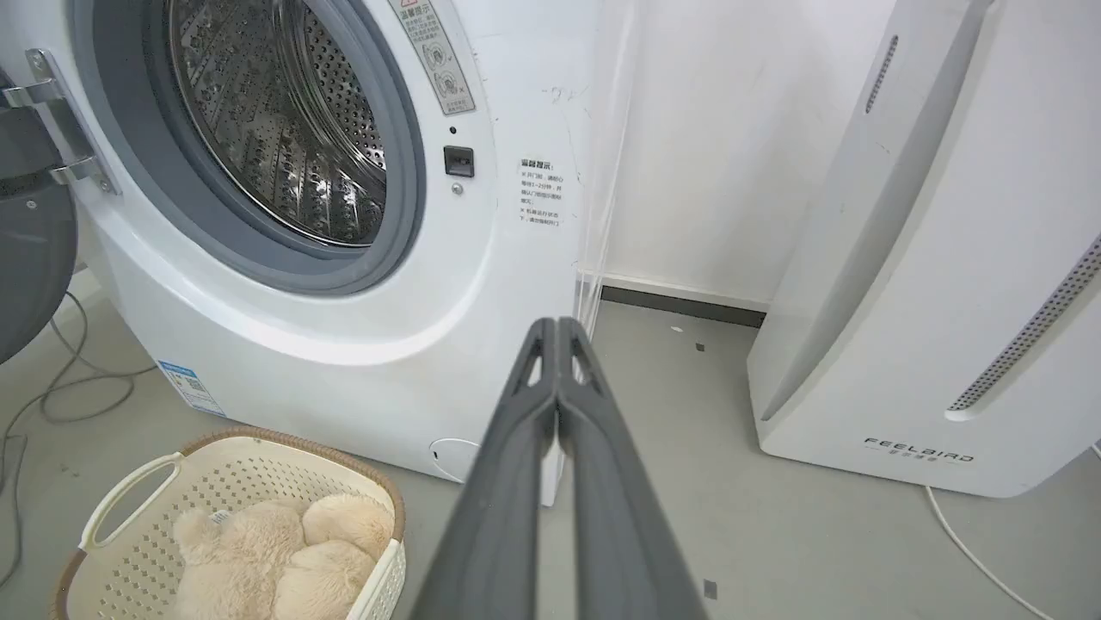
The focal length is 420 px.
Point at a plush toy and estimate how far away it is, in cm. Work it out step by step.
Position in the image: (238, 549)
Endpoints: (185, 562), (288, 560)
Span in pixels = √((288 − 185)² + (562 − 560)²) = 103 px
True span ≈ 9.6 cm
Distance from the camera = focal length × true span / span in pixels = 420 × 9.6 / 103 = 39.1 cm
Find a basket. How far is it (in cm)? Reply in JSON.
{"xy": [246, 466], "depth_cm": 52.7}
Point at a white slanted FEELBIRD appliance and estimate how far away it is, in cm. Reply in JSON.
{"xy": [926, 380], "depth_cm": 49.1}
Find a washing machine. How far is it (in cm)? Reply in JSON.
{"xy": [315, 153], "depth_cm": 58.4}
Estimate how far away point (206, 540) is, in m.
0.406
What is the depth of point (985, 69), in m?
0.318
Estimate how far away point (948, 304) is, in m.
0.427
